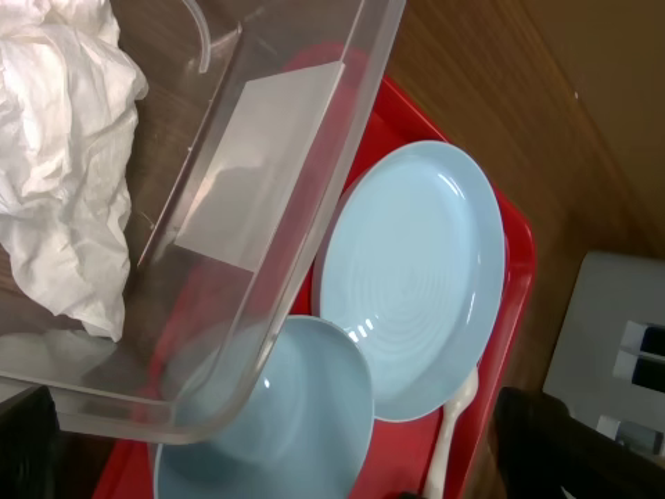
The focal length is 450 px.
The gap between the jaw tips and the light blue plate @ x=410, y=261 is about 24.0 cm.
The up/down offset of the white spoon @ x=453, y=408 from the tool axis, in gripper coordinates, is 19.6 cm down.
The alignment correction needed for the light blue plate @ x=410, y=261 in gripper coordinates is 9.3 cm to the right and 7.2 cm down.
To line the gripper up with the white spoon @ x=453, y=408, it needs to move 14.0 cm to the right.
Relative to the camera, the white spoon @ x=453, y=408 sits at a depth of 35.5 cm.
